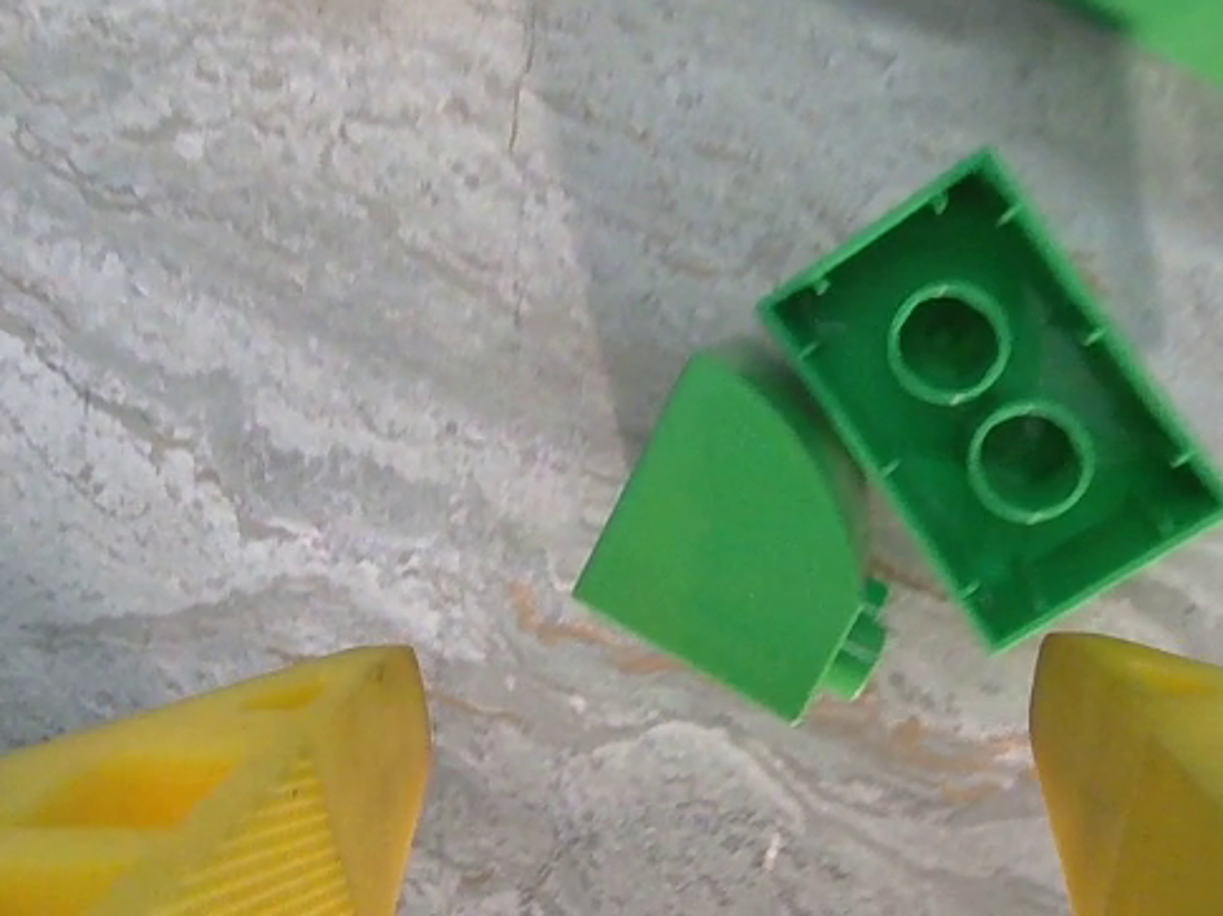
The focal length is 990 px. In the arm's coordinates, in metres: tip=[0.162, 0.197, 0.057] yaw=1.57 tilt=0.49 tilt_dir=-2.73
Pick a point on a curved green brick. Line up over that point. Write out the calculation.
Curved green brick: pixel (730, 531)
Where the gripper would land: (755, 645)
Gap right in the image ≈ -0.003 m
Gap up in the image ≈ 0.013 m
Image right, in the arm's axes = (cos(yaw), sin(yaw)) = (cos(1.57), sin(1.57)) = (0.001, 1.000)
Image up, in the arm's axes = (-sin(yaw), cos(yaw)) = (-1.000, 0.001)
Move = gap right * image right + gap up * image up = -0.003 * (0.001, 1.000) + 0.013 * (-1.000, 0.001) = (-0.013, -0.003) m
Target = tip + move = (0.162, 0.197) + (-0.013, -0.003) = (0.149, 0.194) m
Length of the move = sqrt((-0.013)^2 + (-0.003)^2) = 0.013 m
Lined up to begin with (within 0.02 m)? 0.013 < 0.02, so yes
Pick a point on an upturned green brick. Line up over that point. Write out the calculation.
Upturned green brick: pixel (999, 389)
Where the gripper would land: (755, 645)
Gap right in the image ≈ 0.027 m
Gap up in the image ≈ 0.027 m
Image right, in the arm's axes = (cos(yaw), sin(yaw)) = (cos(1.57), sin(1.57)) = (0.001, 1.000)
Image up, in the arm's axes = (-sin(yaw), cos(yaw)) = (-1.000, 0.001)
Move = gap right * image right + gap up * image up = 0.027 * (0.001, 1.000) + 0.027 * (-1.000, 0.001) = (-0.027, 0.027) m
Target = tip + move = (0.162, 0.197) + (-0.027, 0.027) = (0.135, 0.224) m
Length of the move = sqrt((-0.027)^2 + 0.027^2) = 0.038 m
Lined up to begin with (within 0.02 m)? 0.038 >= 0.02, so no
